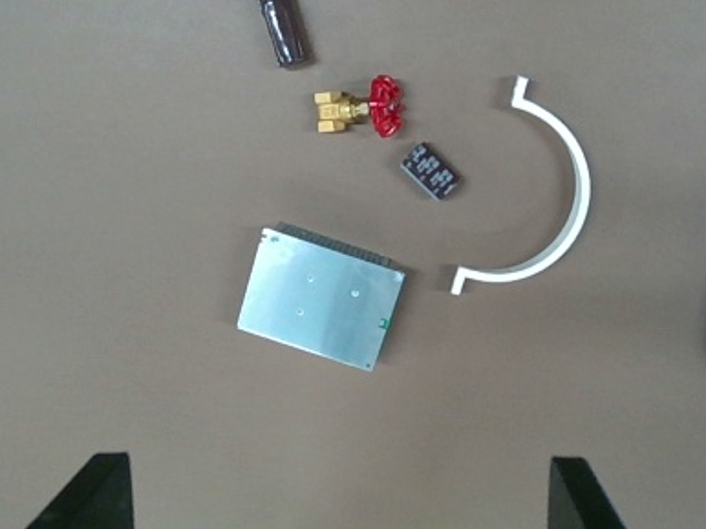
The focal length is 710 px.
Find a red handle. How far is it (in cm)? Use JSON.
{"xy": [385, 101], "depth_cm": 58.9}
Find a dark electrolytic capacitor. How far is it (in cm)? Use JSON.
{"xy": [278, 4], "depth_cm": 59.7}
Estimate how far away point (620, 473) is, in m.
0.69
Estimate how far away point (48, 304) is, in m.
0.69
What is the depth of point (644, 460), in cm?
68.1
